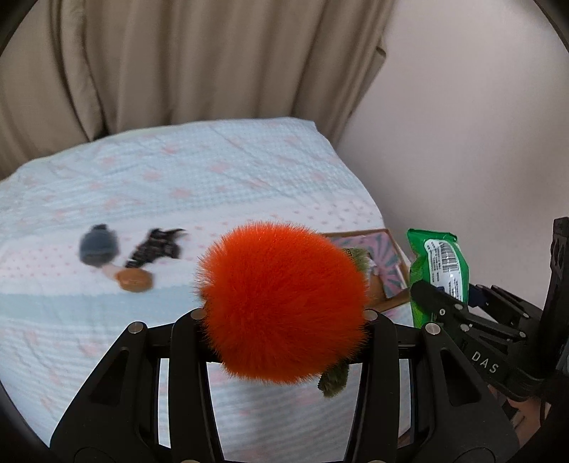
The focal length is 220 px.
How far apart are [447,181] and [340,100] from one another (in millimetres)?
525

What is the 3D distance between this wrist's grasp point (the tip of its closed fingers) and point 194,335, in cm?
7.0

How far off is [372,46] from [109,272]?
1.026 metres

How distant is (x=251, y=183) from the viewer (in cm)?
56.4

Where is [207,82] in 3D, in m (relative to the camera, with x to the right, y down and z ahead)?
(-0.260, -0.469, 0.613)

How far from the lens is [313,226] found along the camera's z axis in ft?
1.722

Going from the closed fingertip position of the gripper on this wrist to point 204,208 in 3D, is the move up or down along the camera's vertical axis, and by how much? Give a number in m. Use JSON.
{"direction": "up", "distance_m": 0.062}

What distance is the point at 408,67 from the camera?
497 millimetres

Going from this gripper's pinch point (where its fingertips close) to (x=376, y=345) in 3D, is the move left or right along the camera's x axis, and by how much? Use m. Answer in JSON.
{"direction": "right", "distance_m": 0.033}

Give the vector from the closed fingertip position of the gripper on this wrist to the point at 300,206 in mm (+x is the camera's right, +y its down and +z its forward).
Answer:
(44, -69, 423)

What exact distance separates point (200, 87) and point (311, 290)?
0.779 metres

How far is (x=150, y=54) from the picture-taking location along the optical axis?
0.431 m

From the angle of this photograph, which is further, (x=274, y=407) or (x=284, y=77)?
(x=284, y=77)

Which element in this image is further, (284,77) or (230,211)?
(284,77)

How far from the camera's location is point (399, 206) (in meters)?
0.694

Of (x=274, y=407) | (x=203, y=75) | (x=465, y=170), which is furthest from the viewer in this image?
(x=203, y=75)

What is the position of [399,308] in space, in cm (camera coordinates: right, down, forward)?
(27.3, 20.8, 43.4)

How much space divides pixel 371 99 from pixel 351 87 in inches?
3.72

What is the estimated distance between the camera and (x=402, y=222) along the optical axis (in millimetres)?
689

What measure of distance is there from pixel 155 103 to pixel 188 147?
0.267 metres

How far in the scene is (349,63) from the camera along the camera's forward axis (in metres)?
0.658

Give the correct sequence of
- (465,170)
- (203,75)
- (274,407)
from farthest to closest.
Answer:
(203,75)
(465,170)
(274,407)

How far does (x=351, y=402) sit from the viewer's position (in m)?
0.294

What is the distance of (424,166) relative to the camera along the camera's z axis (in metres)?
0.565

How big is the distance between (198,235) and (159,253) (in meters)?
0.095

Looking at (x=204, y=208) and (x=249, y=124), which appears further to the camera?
(x=249, y=124)

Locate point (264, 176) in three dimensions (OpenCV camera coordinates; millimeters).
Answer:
(-51, -117, 585)
